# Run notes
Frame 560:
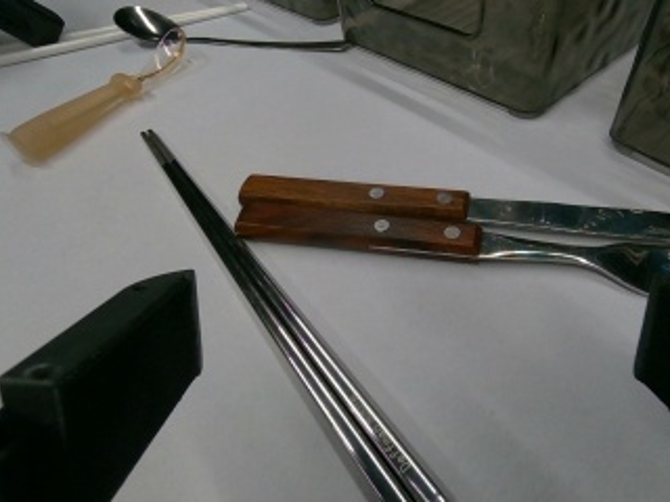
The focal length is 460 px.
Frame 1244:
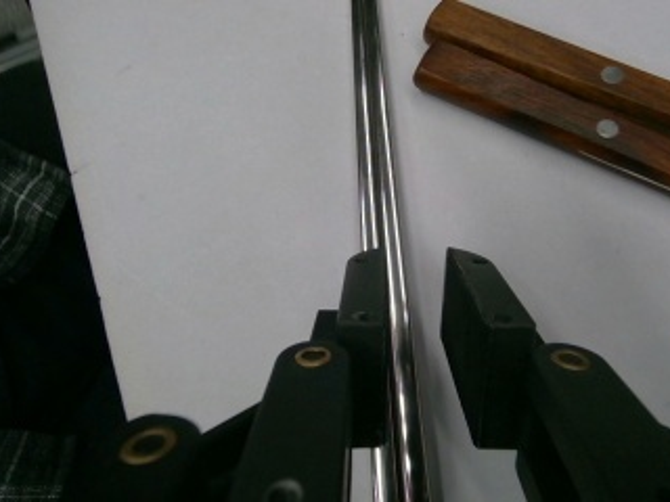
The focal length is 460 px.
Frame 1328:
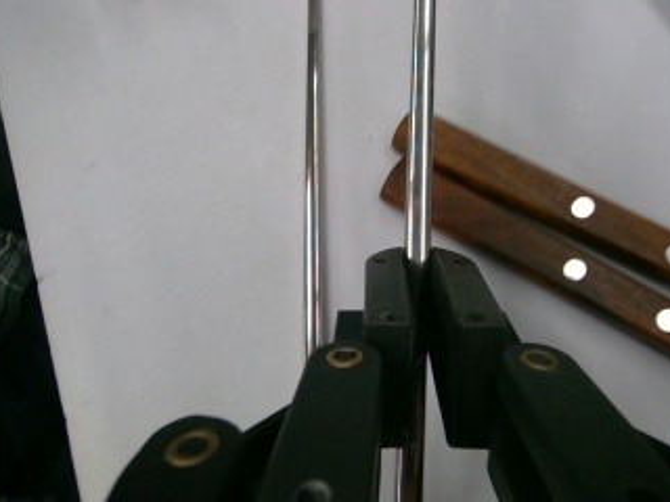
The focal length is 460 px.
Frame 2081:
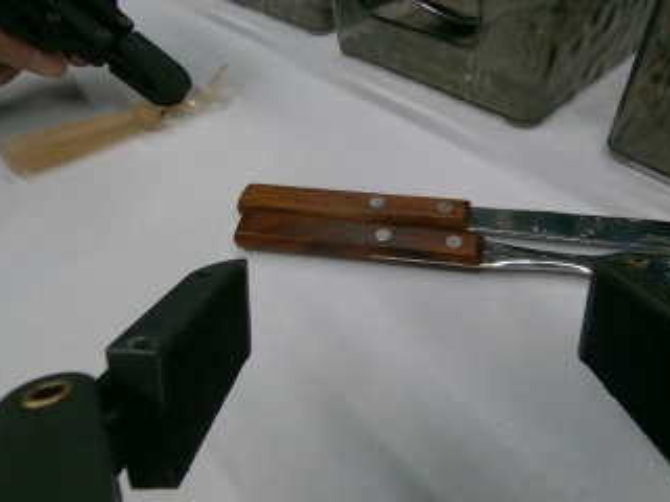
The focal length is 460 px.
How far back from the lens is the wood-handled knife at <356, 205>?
It's roughly 7.2 inches from the lens.
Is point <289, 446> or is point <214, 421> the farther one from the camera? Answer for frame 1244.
Point <214, 421> is more distant.
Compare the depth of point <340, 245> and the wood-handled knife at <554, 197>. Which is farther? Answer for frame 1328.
That would be point <340, 245>.
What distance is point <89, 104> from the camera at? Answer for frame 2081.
Around 12.1 inches.
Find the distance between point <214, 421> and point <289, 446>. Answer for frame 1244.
It's about 3.6 inches.
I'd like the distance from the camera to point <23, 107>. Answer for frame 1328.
Maybe 7.6 inches.
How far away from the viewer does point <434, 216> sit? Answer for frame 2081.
6.8 inches, roughly.
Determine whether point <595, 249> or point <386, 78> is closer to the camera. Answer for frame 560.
That's point <595, 249>.
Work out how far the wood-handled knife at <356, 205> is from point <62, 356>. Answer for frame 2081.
Around 4.8 inches, point to point.
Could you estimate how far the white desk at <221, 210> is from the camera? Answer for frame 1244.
The camera is 6.1 inches from the white desk at <221, 210>.
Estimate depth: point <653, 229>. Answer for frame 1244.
4.8 inches, roughly.
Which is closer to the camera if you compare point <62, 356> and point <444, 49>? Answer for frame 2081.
point <62, 356>
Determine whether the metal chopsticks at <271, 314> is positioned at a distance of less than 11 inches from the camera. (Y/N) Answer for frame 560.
Y
